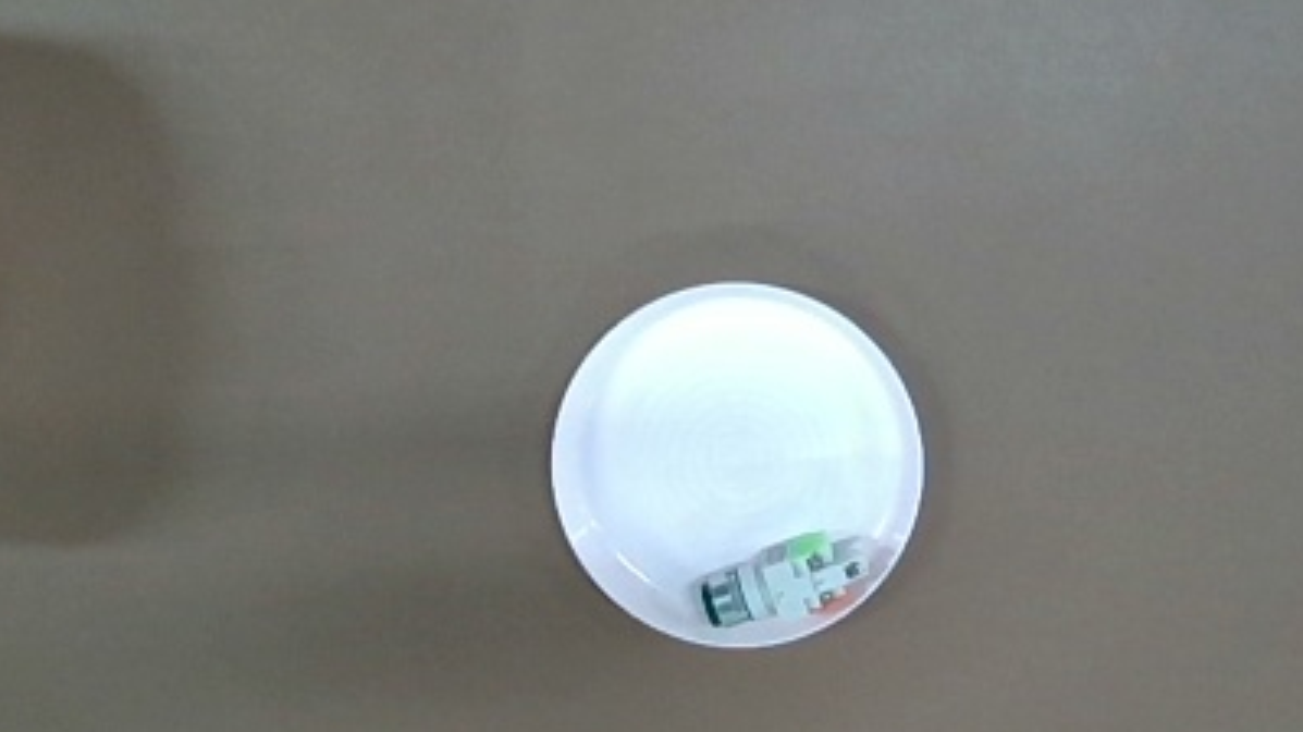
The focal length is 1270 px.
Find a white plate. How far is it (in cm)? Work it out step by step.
Location: (739, 419)
Endpoints: (553, 465), (922, 465)
Apparent span = 922 - 553 = 369 px
Actual span ≈ 18.4 cm
Distance = focal length × actual span / apparent span = 1270 × 18.4 / 369 = 63.3 cm
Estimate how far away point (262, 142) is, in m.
0.625
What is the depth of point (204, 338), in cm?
63.7
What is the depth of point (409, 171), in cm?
62.6
